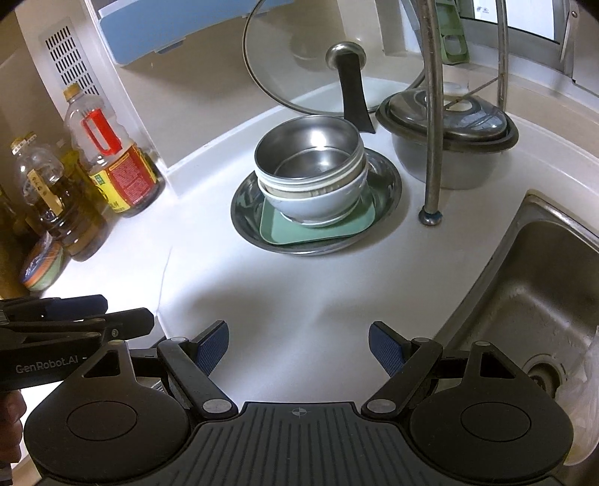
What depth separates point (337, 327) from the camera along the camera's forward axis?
251 millimetres

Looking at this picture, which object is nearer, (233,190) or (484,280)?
(484,280)

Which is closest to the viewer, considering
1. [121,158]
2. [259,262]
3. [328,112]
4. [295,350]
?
[295,350]

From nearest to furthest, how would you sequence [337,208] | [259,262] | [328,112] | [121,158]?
[337,208] < [259,262] < [121,158] < [328,112]

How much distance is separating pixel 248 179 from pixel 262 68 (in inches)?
9.47

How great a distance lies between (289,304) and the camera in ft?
0.912

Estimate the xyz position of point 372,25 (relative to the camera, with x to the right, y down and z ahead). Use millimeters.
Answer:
(154, -475, 409)

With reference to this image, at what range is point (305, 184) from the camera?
24.9cm

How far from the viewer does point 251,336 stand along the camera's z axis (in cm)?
26.6

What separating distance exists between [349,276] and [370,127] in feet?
1.005

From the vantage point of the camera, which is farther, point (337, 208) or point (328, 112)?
point (328, 112)

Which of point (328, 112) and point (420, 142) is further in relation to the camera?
point (328, 112)

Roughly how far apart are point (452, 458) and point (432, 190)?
0.910 feet

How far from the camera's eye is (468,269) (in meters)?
0.251

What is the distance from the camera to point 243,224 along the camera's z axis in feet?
1.072

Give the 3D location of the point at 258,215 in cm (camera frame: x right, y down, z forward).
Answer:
(-5.0, -5.4, 35.4)

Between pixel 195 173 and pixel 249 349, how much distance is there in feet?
1.109

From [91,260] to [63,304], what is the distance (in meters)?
0.356

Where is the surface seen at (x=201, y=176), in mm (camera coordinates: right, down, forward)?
(-171, -145, 468)

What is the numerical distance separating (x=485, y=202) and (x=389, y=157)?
0.164 meters

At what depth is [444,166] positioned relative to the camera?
0.291m

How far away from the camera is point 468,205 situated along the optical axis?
0.987 feet

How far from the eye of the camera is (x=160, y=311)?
0.312m
